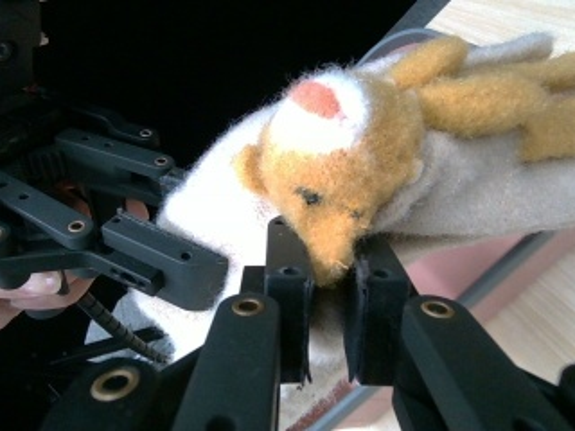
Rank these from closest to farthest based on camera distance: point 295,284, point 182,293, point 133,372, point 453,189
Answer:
point 133,372 → point 295,284 → point 453,189 → point 182,293

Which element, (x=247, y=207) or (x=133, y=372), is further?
(x=247, y=207)

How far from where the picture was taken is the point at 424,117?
96mm

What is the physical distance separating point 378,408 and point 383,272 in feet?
0.705

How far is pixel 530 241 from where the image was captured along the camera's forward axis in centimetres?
19.2

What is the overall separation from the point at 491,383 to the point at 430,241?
0.200ft

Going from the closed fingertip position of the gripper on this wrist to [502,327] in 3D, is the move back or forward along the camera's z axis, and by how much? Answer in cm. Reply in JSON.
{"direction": "forward", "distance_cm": 14.9}

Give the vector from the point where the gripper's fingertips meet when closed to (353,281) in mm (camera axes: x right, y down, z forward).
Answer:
(8, 6, -28)

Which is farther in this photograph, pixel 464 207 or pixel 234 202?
pixel 234 202

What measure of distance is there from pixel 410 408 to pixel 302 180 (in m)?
0.049

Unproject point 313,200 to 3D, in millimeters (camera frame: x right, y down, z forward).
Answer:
(6, -3, 88)

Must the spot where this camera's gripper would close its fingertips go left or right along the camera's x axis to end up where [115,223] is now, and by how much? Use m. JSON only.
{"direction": "left", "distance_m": 0.062}

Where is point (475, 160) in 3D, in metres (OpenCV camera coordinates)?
(0.050, -0.015, 0.104)

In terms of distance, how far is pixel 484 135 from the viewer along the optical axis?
104mm

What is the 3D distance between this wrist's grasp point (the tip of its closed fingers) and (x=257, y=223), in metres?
0.021

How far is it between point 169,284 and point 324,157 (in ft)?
0.230

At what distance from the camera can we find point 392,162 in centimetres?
8.5

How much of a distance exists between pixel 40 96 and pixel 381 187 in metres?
0.157

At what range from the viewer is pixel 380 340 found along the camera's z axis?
3.02 inches

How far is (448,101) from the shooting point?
9.1 centimetres

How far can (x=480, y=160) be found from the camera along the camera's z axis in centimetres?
10.3

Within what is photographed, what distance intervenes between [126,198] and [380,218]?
12.3 centimetres

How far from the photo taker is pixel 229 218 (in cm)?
12.8

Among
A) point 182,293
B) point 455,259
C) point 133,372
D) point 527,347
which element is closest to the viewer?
point 133,372

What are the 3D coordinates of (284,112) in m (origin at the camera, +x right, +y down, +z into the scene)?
(-0.001, -0.023, 0.087)

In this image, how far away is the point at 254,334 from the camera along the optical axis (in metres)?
0.060

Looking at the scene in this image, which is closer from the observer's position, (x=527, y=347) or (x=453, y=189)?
(x=453, y=189)
